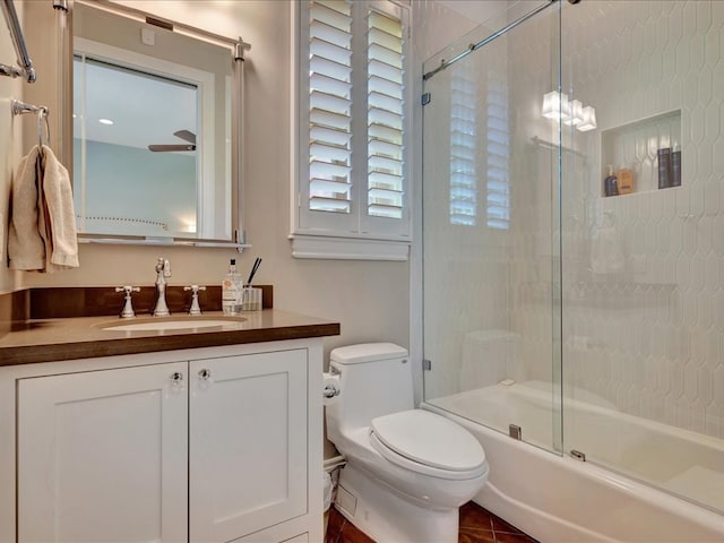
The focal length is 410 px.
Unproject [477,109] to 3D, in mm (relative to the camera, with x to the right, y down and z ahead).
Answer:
(631, -883, 2203)

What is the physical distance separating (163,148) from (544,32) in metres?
1.89

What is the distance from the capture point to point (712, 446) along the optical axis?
163 centimetres

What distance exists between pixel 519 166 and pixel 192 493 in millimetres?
2079

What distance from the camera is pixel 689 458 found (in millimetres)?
1649

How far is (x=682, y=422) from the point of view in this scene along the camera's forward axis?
5.74ft

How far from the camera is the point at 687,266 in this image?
176cm

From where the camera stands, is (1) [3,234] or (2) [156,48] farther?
(2) [156,48]

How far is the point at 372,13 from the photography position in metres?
2.01

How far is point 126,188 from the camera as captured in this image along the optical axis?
1456mm

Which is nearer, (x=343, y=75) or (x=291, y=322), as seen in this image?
(x=291, y=322)

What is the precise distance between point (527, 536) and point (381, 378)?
2.73 ft

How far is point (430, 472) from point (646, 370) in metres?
1.25

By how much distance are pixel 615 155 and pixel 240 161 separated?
1832 millimetres

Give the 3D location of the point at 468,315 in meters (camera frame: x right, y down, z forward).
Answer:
(0.58, 0.24, 2.21)

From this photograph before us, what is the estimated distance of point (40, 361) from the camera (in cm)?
85

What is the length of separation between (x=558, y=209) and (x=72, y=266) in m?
2.10

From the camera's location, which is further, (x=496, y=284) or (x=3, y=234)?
(x=496, y=284)

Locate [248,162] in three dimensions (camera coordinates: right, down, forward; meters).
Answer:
(-0.48, -0.46, 1.70)

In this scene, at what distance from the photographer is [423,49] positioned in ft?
7.34

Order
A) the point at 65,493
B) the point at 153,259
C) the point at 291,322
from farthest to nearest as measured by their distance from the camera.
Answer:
1. the point at 153,259
2. the point at 291,322
3. the point at 65,493

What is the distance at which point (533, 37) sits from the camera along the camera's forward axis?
2059 mm

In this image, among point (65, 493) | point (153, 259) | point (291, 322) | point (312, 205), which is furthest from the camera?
point (312, 205)
